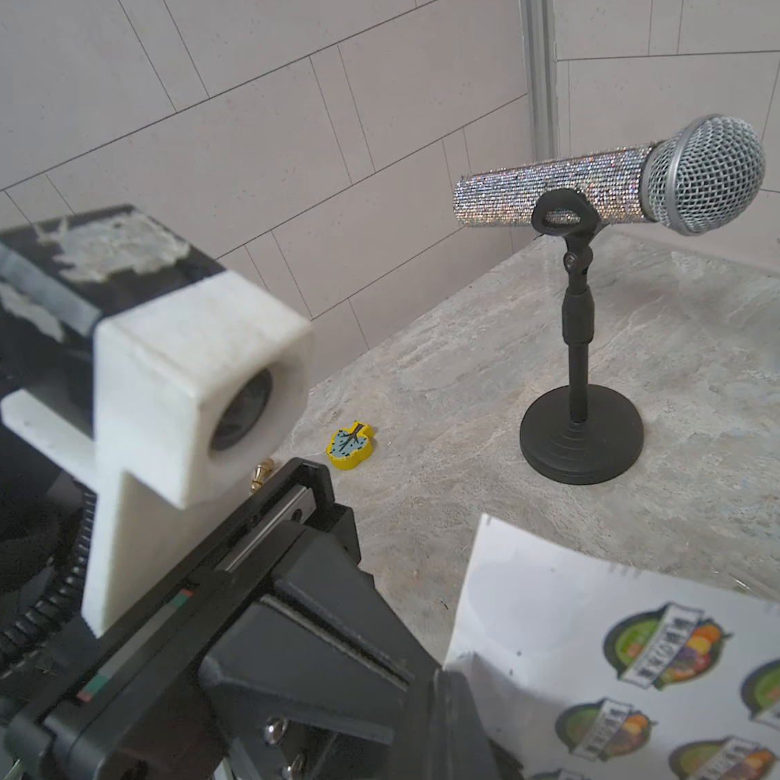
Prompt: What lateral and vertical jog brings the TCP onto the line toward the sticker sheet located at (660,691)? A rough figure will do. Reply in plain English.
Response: In the wrist camera view, aligning the jaws with the sticker sheet located at (660,691) takes a move of 44 mm right and 6 mm up.

